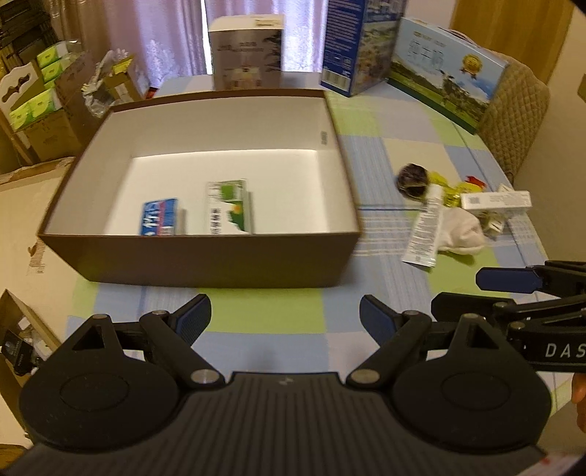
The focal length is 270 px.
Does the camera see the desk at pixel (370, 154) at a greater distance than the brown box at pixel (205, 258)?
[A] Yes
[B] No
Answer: A
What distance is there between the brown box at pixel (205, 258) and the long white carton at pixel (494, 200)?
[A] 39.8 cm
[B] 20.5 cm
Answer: A
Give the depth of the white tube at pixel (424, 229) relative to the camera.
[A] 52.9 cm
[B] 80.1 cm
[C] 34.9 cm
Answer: C
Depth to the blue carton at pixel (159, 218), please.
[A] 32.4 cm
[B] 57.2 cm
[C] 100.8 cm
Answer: A
